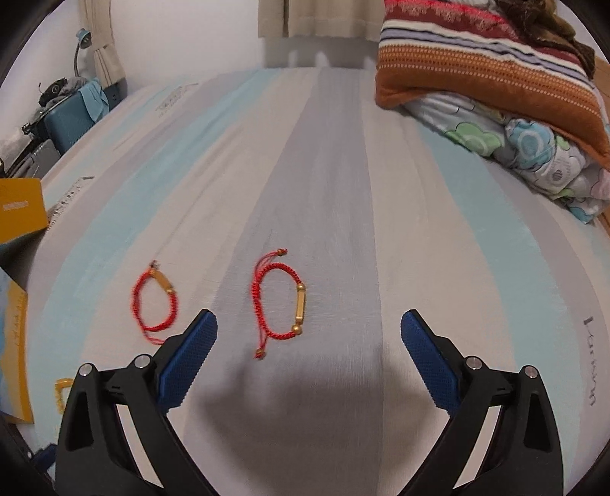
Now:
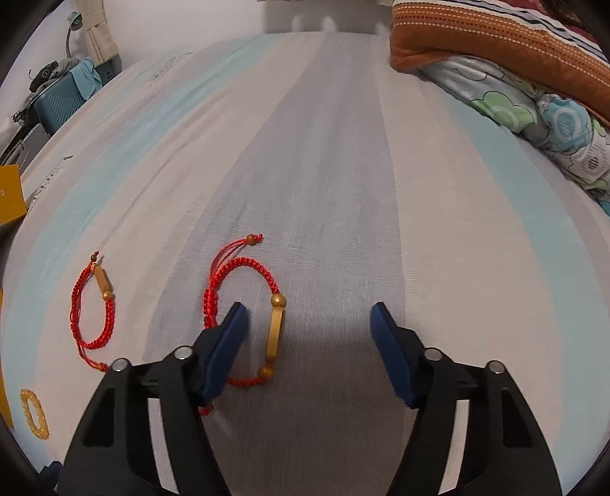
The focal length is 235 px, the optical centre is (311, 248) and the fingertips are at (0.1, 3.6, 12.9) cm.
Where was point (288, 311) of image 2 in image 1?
[307, 294]
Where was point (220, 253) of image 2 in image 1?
[259, 261]
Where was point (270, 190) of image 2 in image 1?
[288, 219]
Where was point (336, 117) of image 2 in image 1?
[331, 158]
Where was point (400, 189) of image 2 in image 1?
[378, 217]
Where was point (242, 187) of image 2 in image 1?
[268, 217]
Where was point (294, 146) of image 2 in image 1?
[302, 184]
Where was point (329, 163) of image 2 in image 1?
[329, 198]
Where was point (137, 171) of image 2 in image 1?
[173, 198]
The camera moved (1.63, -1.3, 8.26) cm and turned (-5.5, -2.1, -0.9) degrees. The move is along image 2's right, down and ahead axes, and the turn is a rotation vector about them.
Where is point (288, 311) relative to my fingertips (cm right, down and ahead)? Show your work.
Same point in image 1: (307, 294)
Lens distortion: small
With the camera's turn undone = (307, 294) rotated by (5.5, 2.1, 0.9) degrees = (315, 271)
Disparity in y = 271 - 311 = -40 px
Pixels from centre = 271 - 248 = 23 px
Depth = (focal length * move down - pixels from centre * move ahead) / disparity = (235 * (-1.3) - 23 * 8.26) / (-40) = (-305.5 - 189.98) / (-40) = -495.48 / (-40) = 12.4 cm
Right of the camera = (x - centre x) * depth / focal length = (288 - 311) * 12.4 / 235 = -1.2 cm
Down from the camera = (y - centre y) * depth / focal length = (311 - 248) * 12.4 / 235 = 3.3 cm
Offset = (right, down, depth) - fingertips = (-1.2, 3.3, 12.4) - (0.1, 3.6, 12.9) = (-1.3, -0.3, -0.5) cm
Between the fingers? yes
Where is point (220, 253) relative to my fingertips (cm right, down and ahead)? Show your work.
Same point in image 1: (259, 261)
Lens distortion: too large to triangulate
Estimated depth ~ 14.2 cm
Right of the camera ~ -5.8 cm
Down from the camera ~ 0.3 cm
Offset = (right, down, depth) - fingertips = (-5.8, 0.3, 14.2) - (0.1, 3.6, 12.9) = (-5.9, -3.3, 1.3) cm
Between the fingers? no
